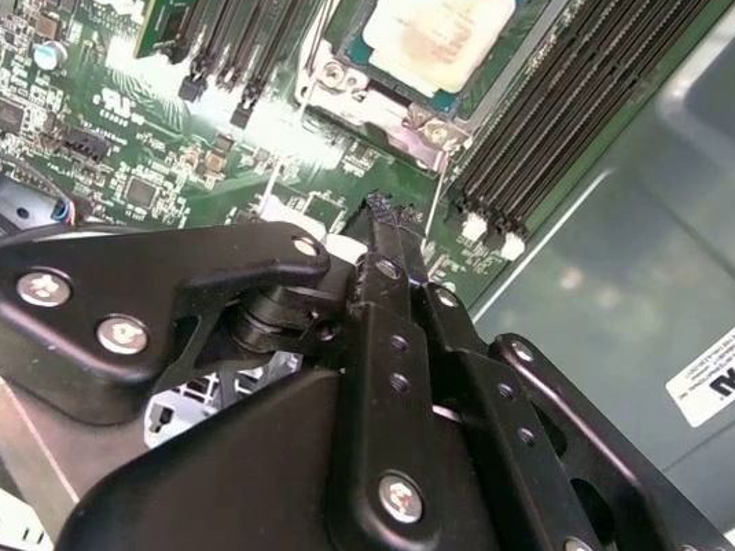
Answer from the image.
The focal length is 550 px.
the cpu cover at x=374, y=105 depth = 21 cm
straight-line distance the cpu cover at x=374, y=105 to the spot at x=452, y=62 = 3 cm
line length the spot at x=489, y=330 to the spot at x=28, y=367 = 22 cm
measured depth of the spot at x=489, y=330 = 26 cm
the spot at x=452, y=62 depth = 20 cm
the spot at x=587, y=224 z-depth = 22 cm
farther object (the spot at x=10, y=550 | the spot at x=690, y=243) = The spot at x=10, y=550
